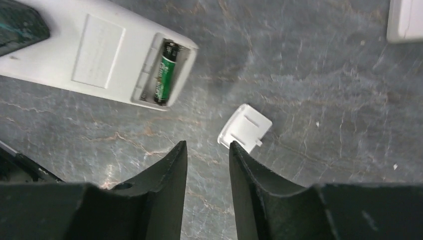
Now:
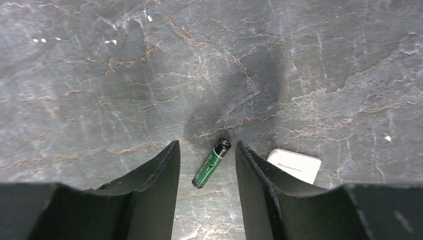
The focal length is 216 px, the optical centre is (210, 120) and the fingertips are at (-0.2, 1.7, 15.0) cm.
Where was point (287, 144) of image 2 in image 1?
[256, 105]
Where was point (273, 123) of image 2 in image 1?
[253, 87]
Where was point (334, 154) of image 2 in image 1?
[282, 122]
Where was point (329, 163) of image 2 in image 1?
[277, 127]
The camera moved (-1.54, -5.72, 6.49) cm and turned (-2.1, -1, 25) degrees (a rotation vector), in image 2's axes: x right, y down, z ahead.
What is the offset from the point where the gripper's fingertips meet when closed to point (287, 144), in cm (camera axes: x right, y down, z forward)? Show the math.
In image 1: (256, 105)
Lens distortion: small
With the camera's turn undone = (256, 105) rotated by (2.1, 1, -25) degrees = (248, 78)
Shift in y = 78 - 144 = -66 px
Pixels from centre = 78 - 120 = -42 px
Depth = (focal length * move down - pixels from centre * move ahead) / shift = (216 * (-5.72) - (-42) * 6.49) / (-66) = (-1235.52 - (-272.58)) / (-66) = -962.94 / (-66) = 14.6 cm
Right of the camera = (x - centre x) * depth / focal length = (287 - 210) * 14.6 / 216 = 5.2 cm
Down from the camera = (y - centre y) * depth / focal length = (144 - 120) * 14.6 / 216 = 1.6 cm
Offset = (right, down, depth) - fingertips = (5.2, 1.6, 14.6) - (-0.2, 1.7, 15.0) = (5.4, -0.1, -0.4) cm
Would closing now pinch that exact spot? no
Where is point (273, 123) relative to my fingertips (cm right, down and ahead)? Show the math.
In image 1: (253, 87)
Lens distortion: small
With the camera's turn undone = (253, 87) rotated by (2.1, 1, -25) degrees = (237, 63)
Shift in y = 63 - 123 = -60 px
Pixels from centre = 63 - 120 = -57 px
Depth = (focal length * move down - pixels from centre * move ahead) / shift = (216 * (-5.72) - (-57) * 6.49) / (-60) = (-1235.52 - (-369.93)) / (-60) = -865.59 / (-60) = 14.4 cm
Right of the camera = (x - centre x) * depth / focal length = (273 - 210) * 14.4 / 216 = 4.2 cm
Down from the camera = (y - centre y) * depth / focal length = (123 - 120) * 14.4 / 216 = 0.2 cm
Offset = (right, down, depth) - fingertips = (4.2, 0.2, 14.4) - (-0.2, 1.7, 15.0) = (4.4, -1.5, -0.6) cm
Would closing now pinch that exact spot? maybe
